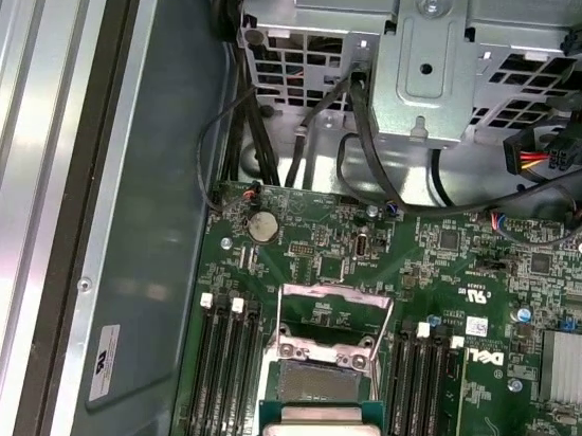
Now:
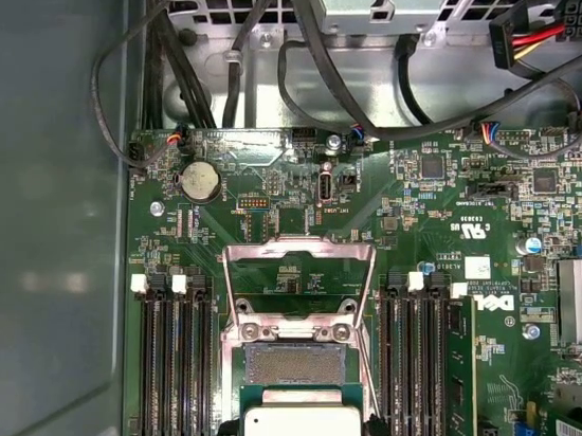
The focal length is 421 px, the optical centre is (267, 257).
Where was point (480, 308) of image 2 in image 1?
[475, 359]
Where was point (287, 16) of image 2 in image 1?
[347, 107]
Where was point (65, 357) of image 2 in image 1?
[152, 348]
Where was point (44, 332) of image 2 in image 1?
[145, 328]
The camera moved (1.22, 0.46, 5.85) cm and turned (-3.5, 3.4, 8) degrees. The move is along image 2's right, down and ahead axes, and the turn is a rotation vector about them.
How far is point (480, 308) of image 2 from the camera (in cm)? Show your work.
Match in image 1: (475, 359)
Lens distortion: small
Corrected for the turn = (475, 359) rotated by (3.5, -3.4, -8) degrees = (453, 303)
Parallax in x = 453 - 480 = -27 px
Pixels from centre = 453 - 267 = 186 px
Depth = (focal length · move right - pixels from centre · move ahead) / parallax = (421 · 1.22 - 186 · 5.85) / (-27) = (513.62 - 1088.1) / (-27) = -574.48 / (-27) = 21.3 cm
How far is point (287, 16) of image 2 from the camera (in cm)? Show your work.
Match in image 1: (347, 107)
Lens distortion: small
Corrected for the turn = (347, 107) rotated by (3.5, -3.4, -8) degrees = (299, 71)
Parallax in y = 71 - 16 = 55 px
Pixels from centre = 71 - 257 = -186 px
Depth = (focal length · move down - pixels from centre · move ahead) / parallax = (421 · 0.46 - (-186) · 5.85) / 55 = (193.66 - (-1088.1)) / 55 = 1281.76 / 55 = 23.3 cm
